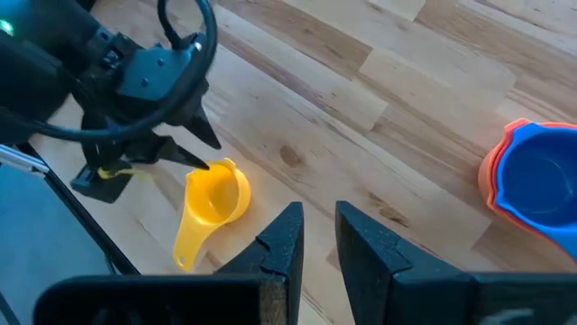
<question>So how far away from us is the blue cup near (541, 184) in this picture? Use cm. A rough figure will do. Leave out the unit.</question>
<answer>24</answer>
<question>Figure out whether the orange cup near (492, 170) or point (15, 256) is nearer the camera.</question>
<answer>orange cup near (492, 170)</answer>
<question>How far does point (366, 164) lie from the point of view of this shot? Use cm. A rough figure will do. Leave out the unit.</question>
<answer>32</answer>
